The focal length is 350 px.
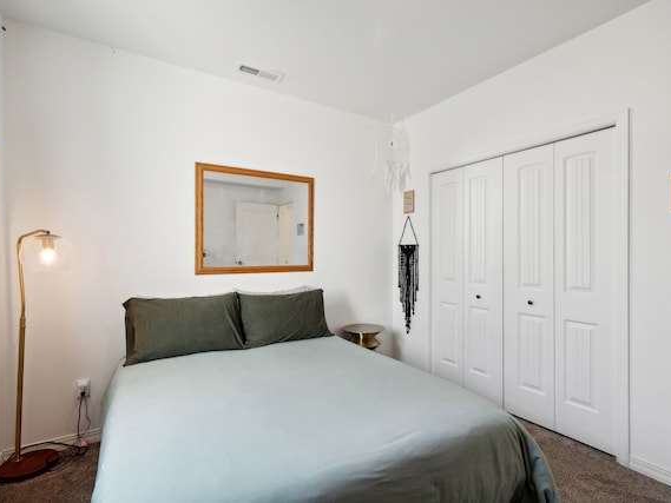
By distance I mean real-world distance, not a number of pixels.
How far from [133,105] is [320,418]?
2.43 metres

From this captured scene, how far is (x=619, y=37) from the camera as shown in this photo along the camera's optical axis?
2.04m

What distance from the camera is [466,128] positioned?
2997 mm

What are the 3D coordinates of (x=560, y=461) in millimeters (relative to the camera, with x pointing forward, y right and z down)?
(2054, 1336, 1243)

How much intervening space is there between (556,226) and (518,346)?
3.04 ft

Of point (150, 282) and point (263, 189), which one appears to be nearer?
point (150, 282)

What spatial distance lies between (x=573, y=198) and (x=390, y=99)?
174cm

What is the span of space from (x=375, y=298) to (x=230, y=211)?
1.68m

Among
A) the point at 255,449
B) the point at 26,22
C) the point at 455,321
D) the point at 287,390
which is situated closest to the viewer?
the point at 255,449

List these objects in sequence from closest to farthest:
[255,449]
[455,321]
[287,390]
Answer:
[255,449]
[287,390]
[455,321]

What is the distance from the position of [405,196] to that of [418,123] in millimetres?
728

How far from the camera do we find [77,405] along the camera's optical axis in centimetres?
232

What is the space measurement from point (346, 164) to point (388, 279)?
4.16ft

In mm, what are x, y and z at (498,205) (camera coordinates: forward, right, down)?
(2752, 1288, -364)

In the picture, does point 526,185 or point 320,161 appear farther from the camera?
point 320,161

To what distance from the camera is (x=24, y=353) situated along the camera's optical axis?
2147mm

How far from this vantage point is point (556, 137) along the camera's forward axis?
2343mm

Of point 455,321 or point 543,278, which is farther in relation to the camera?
point 455,321

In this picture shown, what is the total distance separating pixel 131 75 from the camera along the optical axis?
2.51 meters

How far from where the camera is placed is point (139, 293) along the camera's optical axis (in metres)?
2.52

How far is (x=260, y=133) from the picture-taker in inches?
118

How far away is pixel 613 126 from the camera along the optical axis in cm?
209

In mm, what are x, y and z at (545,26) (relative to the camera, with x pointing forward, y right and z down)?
(2134, 1293, -1386)
